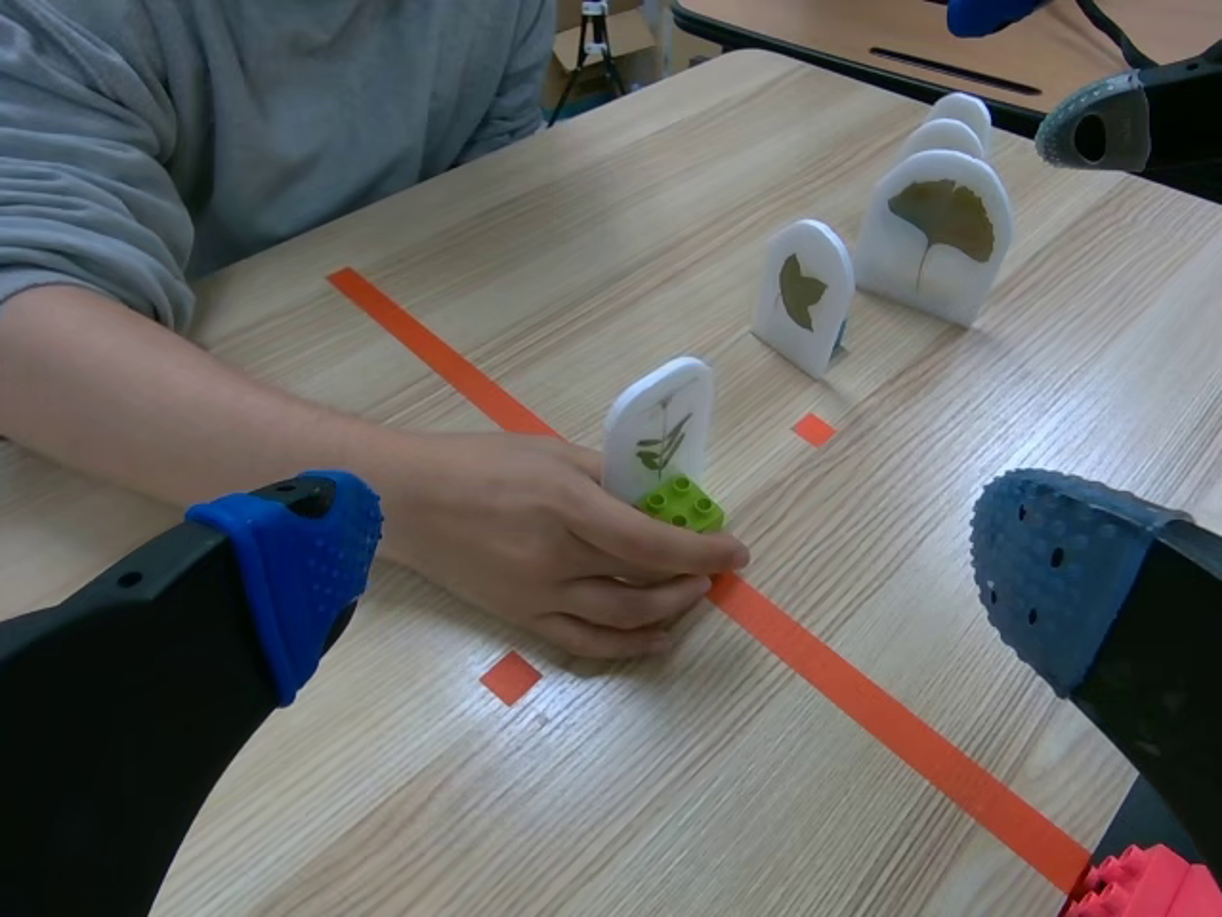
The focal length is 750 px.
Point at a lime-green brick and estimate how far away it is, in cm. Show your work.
Location: (680, 505)
Edges: (652, 491), (725, 515)
Size in the image = sqrt((725 - 652)**2 + (515 - 491)**2) = 77 px
Real size ~ 3.7 cm
Depth = focal length * real size / size in the image = 750 * 3.7 / 77 = 36.0 cm
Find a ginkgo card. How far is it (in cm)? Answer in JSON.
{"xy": [808, 272], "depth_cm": 41.8}
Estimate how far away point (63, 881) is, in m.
0.06
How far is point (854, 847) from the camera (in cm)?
28.0
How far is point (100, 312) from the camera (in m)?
0.36
